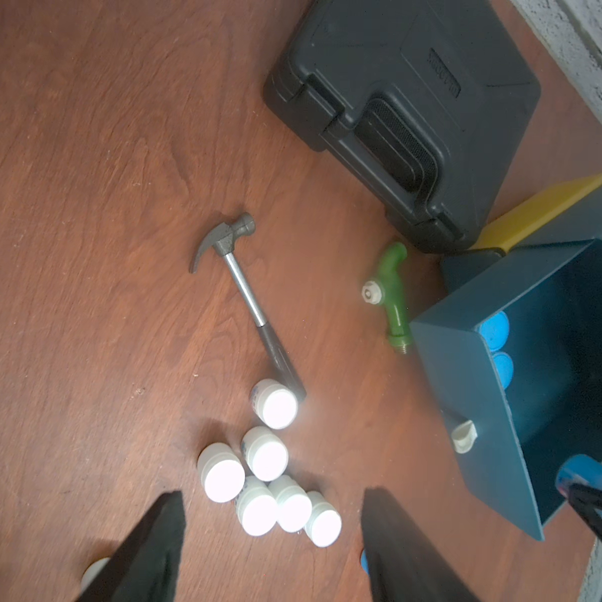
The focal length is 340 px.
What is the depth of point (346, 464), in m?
0.360
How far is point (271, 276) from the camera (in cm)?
31.3
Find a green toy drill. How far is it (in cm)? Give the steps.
Location: (393, 297)
Edges: (364, 299), (404, 297)
Apparent span = √((404 - 364)² + (299 - 297)²) = 40 px
Actual span ≈ 4.2 cm
Distance from the camera = focal length × actual span / apparent span = 340 × 4.2 / 40 = 35.7 cm
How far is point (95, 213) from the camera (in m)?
0.257
